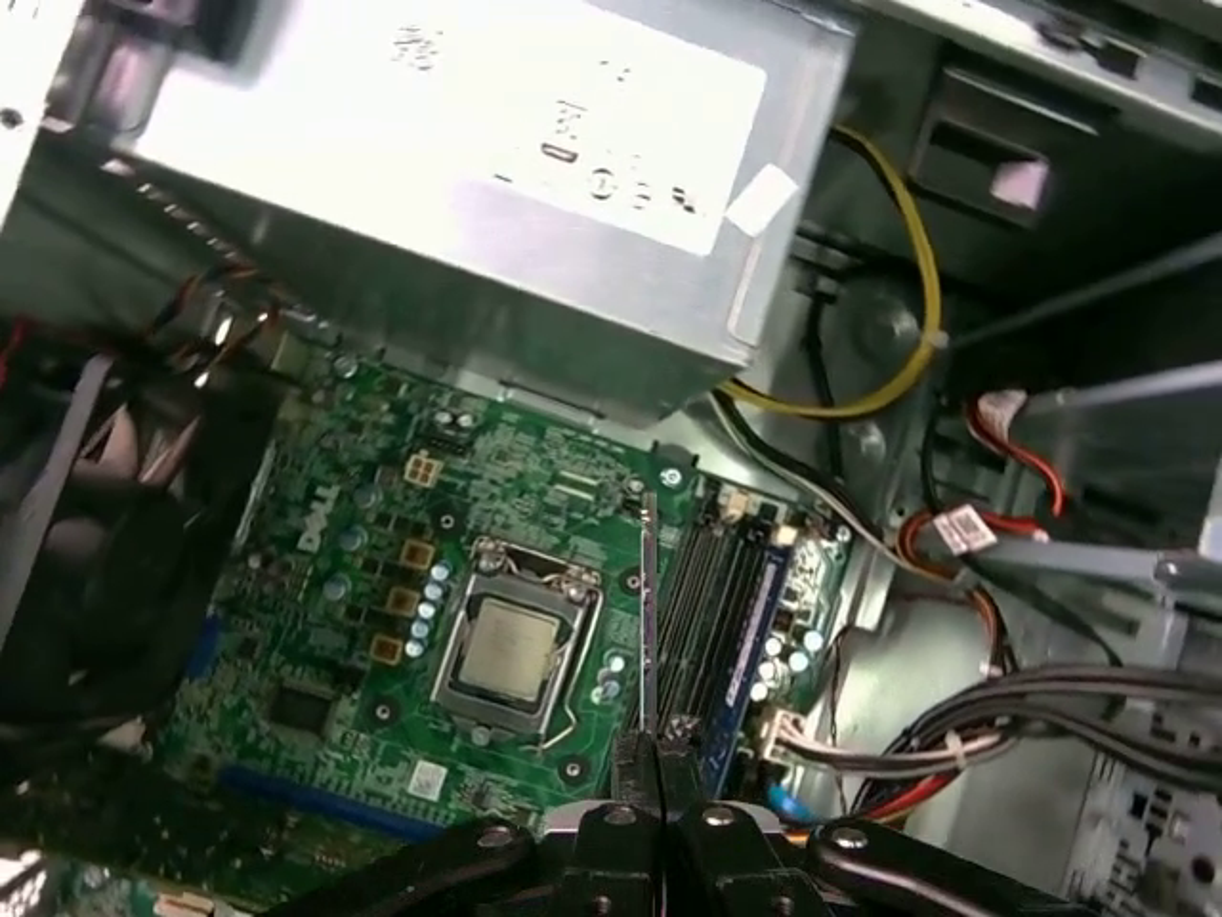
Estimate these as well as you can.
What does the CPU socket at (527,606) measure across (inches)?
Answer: I'd estimate 2.0 in.
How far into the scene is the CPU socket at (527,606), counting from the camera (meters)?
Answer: 0.285 m, roughly.
